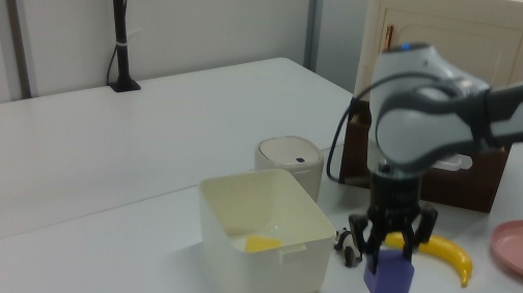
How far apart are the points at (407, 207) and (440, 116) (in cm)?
23.4
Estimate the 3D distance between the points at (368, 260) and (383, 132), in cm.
28.7
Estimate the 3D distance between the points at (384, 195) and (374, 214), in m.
0.041
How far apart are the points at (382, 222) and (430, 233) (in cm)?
8.7
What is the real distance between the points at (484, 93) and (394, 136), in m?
0.114
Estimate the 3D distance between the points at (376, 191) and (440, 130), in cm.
22.5
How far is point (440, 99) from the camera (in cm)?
72.9
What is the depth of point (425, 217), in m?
0.979
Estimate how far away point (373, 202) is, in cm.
94.4
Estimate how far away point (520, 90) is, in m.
0.656
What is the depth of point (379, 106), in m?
0.863
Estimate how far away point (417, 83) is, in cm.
83.2
